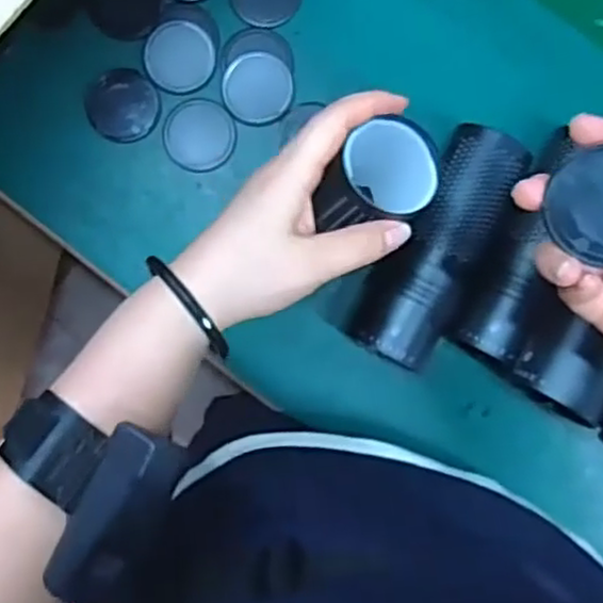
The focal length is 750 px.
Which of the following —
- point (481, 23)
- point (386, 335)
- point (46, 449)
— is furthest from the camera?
point (481, 23)

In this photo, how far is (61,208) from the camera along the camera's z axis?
1.661 feet

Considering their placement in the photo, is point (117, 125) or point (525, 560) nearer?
point (525, 560)

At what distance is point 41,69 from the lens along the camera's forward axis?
0.500 meters

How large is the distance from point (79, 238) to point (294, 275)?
220 millimetres

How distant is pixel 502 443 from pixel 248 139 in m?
0.277

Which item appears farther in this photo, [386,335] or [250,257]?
[386,335]

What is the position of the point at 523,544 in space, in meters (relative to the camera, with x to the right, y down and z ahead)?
(0.113, 0.124, 0.423)

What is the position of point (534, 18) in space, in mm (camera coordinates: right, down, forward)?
(168, -206, 546)

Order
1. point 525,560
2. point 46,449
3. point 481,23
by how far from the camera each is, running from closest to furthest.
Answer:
1. point 46,449
2. point 525,560
3. point 481,23

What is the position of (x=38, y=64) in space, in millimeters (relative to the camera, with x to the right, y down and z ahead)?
(-185, -166, 499)

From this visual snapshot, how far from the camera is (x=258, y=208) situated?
35.5 cm

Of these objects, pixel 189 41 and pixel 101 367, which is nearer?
pixel 101 367

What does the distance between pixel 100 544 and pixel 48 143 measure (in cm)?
30.6

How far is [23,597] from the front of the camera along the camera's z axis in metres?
0.325

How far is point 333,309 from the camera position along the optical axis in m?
0.537

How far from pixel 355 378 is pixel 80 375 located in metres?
0.245

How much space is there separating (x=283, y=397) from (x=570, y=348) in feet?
0.609

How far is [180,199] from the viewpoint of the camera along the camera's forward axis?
52.4 centimetres

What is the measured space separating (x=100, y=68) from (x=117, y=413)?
29.1 cm

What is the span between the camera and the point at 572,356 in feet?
1.503

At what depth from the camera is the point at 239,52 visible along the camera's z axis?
0.524 metres

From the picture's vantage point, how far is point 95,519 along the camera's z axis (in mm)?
299
